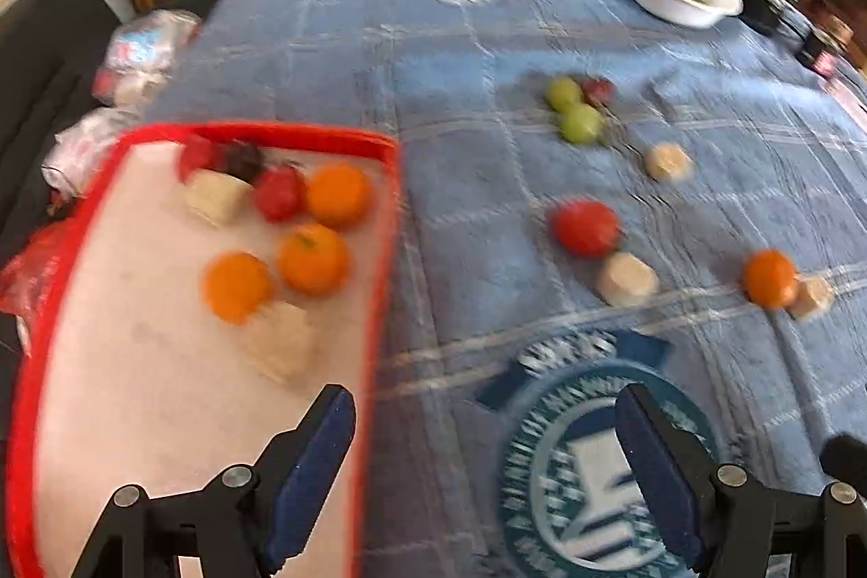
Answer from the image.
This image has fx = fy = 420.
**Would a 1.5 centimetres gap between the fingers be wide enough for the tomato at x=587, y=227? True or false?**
False

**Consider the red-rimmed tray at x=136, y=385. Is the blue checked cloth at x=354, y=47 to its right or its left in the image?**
Right

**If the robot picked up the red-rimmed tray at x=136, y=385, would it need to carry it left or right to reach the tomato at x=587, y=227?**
Right

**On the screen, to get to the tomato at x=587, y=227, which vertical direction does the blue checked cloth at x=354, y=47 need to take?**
Down

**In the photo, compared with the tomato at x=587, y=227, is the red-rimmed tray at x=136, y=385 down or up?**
Down

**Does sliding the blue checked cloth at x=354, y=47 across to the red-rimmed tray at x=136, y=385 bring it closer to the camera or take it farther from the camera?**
Closer

